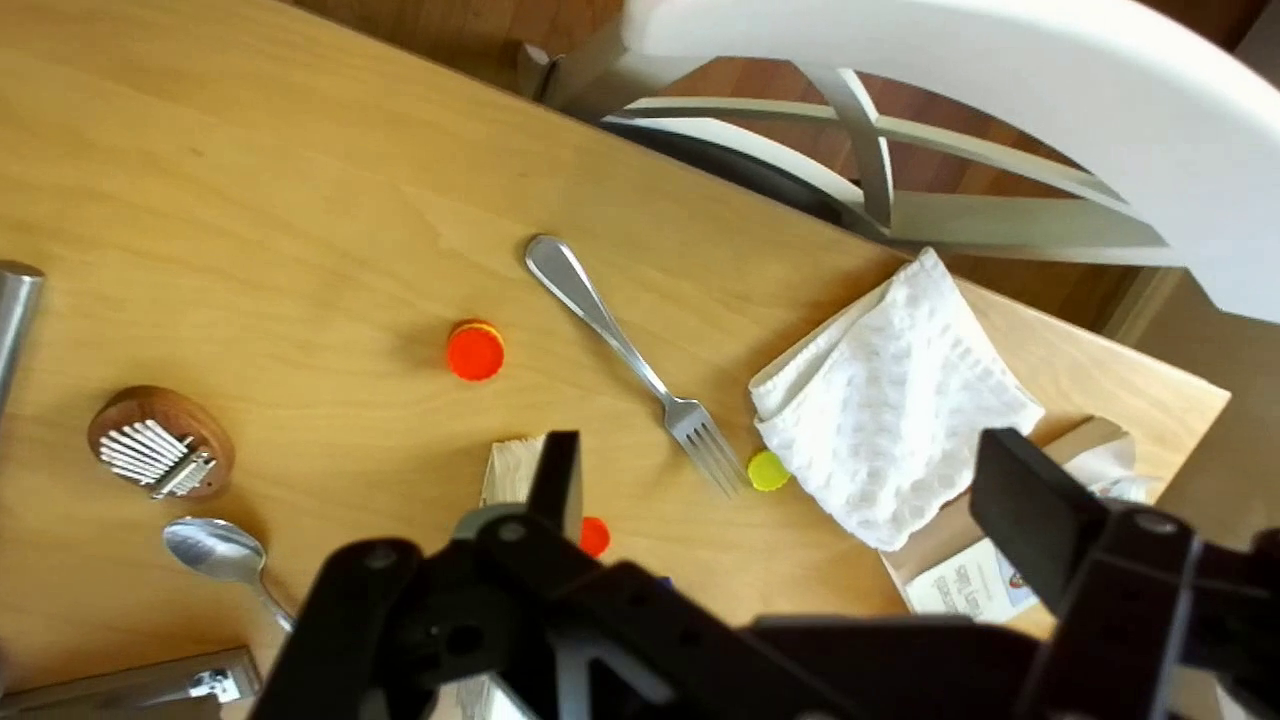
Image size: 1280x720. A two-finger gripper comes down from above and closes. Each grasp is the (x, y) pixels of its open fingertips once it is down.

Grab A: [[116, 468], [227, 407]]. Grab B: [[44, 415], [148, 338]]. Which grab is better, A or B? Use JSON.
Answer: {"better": "A", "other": "misses"}

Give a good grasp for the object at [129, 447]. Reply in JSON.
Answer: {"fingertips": [[106, 387], [233, 483]]}

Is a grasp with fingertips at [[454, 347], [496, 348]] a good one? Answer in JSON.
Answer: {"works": false, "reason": "too_narrow"}

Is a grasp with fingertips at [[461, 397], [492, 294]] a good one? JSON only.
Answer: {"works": true}

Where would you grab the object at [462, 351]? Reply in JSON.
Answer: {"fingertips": [[430, 349], [519, 346]]}

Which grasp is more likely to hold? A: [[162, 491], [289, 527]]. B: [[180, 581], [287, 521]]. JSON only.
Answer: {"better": "B", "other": "slips"}

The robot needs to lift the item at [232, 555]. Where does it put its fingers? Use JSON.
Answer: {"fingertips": [[213, 584], [246, 498]]}

